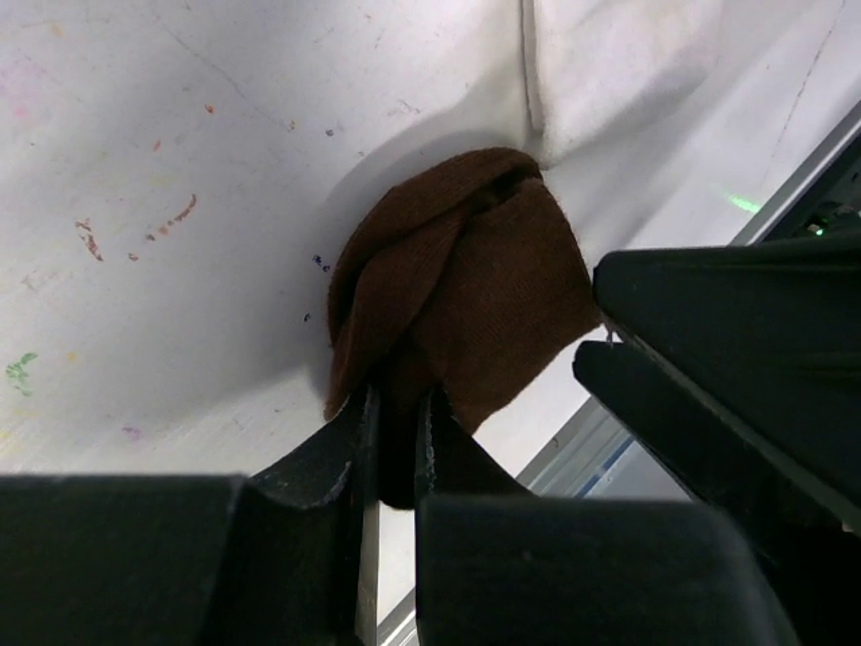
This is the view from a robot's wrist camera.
<question>Is the brown sock at (462, 288) within 2 centimeters of the gripper's line of approach?</question>
<answer>no</answer>
<question>What's the camera depth reading for the brown sock at (462, 288) in cm? Just the number.</question>
<answer>12.6</answer>
